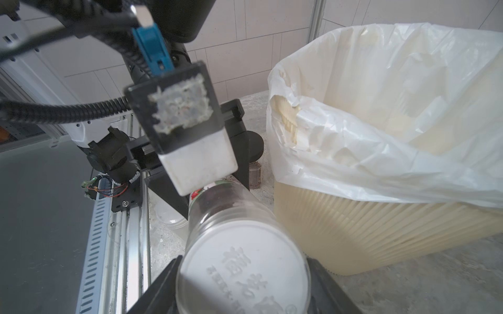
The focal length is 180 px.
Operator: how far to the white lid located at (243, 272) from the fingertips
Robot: 2.0 centimeters.
